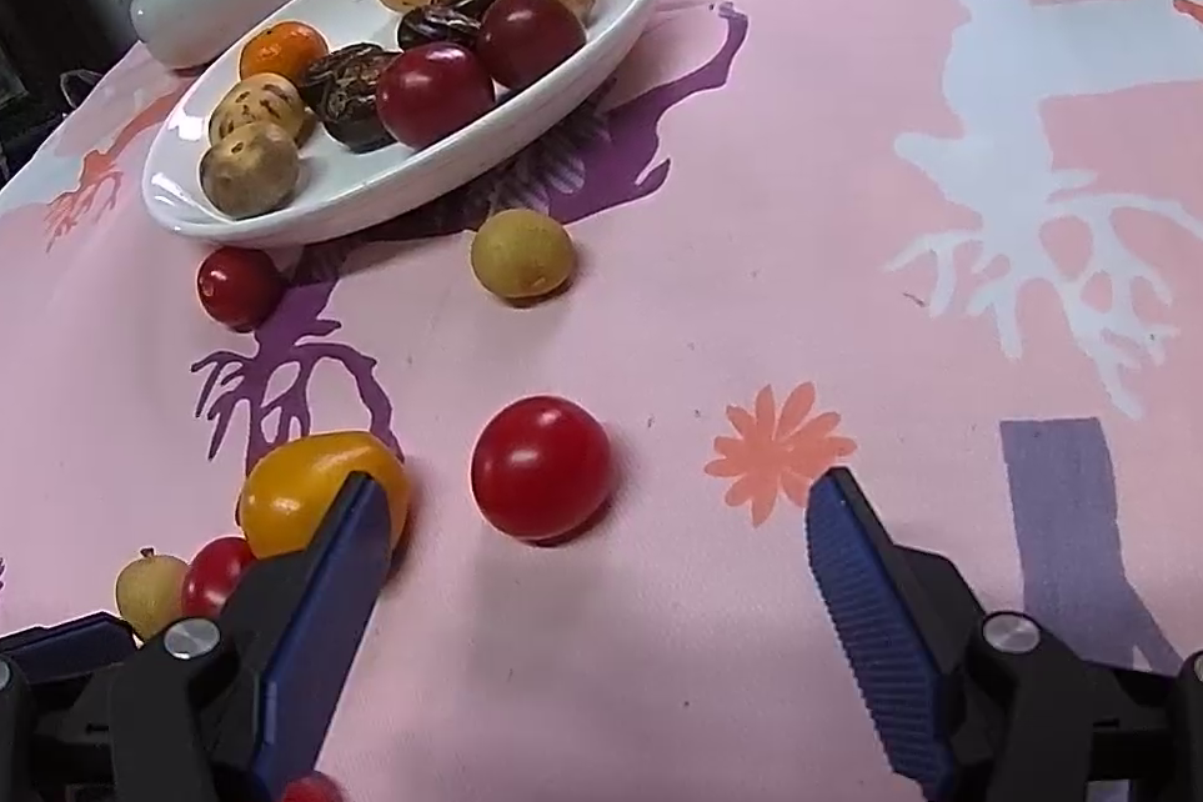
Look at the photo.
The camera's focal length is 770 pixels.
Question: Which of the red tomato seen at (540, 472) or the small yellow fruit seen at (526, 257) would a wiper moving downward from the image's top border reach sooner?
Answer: The small yellow fruit

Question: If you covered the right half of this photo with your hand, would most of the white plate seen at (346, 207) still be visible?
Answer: Yes

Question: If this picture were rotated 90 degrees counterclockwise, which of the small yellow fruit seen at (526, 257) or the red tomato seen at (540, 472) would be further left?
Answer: The small yellow fruit

